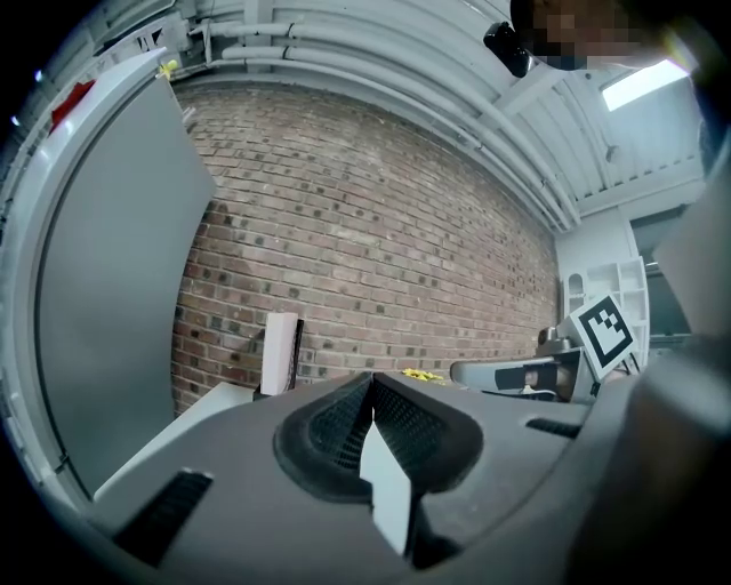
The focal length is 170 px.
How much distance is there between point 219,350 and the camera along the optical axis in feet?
1.703

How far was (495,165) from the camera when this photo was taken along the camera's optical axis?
119.5 centimetres

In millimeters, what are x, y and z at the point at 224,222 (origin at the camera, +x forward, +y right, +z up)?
(560, -587, 278)

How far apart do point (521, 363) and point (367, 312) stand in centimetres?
62.4

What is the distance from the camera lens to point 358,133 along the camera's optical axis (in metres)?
0.798

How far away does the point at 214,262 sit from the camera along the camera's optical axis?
0.539 metres

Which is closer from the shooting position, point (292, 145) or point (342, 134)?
point (292, 145)

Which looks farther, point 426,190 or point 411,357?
point 426,190

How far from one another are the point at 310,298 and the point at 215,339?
411 millimetres

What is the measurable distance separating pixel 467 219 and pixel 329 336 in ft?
3.557

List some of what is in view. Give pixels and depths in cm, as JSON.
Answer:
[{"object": "folder", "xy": [279, 351], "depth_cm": 38.0}]

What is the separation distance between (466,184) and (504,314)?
0.986 m

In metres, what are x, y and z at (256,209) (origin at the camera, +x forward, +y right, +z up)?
(0.607, -0.463, 0.334)

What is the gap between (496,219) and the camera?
1124mm

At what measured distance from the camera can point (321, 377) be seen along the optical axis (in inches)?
25.02

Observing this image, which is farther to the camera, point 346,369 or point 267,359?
point 346,369

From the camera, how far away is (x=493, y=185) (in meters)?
1.197

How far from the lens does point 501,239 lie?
1.119m
